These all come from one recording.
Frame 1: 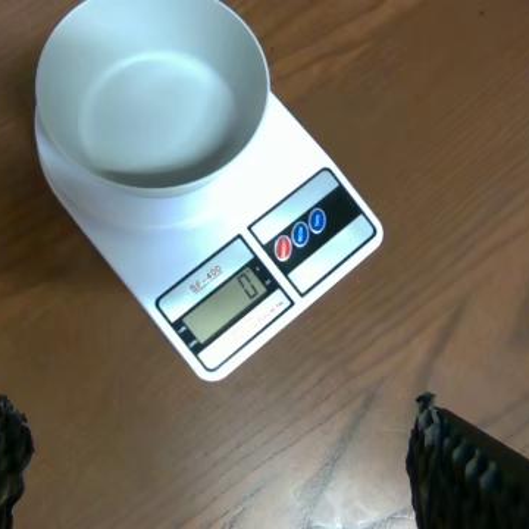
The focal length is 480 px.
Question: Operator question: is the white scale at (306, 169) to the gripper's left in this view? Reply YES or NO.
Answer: NO

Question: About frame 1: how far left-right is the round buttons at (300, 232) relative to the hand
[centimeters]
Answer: right by 4.9 centimetres

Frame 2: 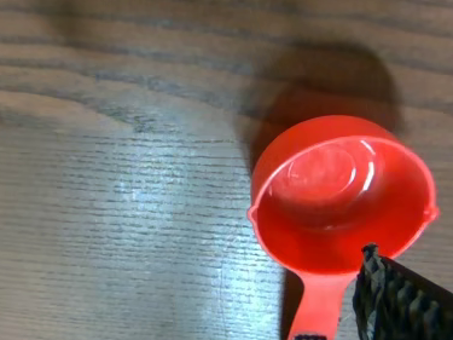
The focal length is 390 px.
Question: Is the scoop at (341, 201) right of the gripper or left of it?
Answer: right

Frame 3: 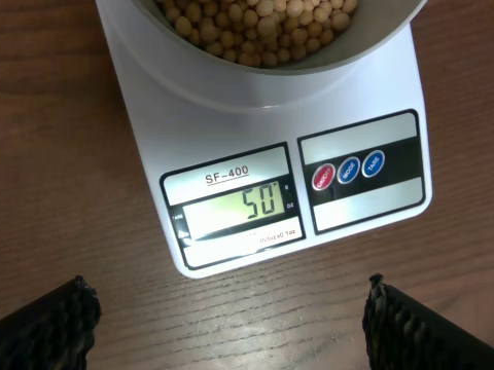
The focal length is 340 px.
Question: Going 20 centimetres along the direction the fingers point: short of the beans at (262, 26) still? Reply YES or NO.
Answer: NO

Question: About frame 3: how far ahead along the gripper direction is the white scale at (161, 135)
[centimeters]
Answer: 8.8 centimetres

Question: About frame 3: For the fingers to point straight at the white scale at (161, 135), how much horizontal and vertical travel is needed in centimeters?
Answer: left by 3.6 centimetres, then up by 2.2 centimetres

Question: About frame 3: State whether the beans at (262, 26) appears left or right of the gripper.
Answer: right

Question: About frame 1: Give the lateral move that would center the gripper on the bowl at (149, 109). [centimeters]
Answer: left by 4.4 centimetres

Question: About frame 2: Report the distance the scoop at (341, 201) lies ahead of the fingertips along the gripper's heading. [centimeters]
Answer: 7.0 centimetres

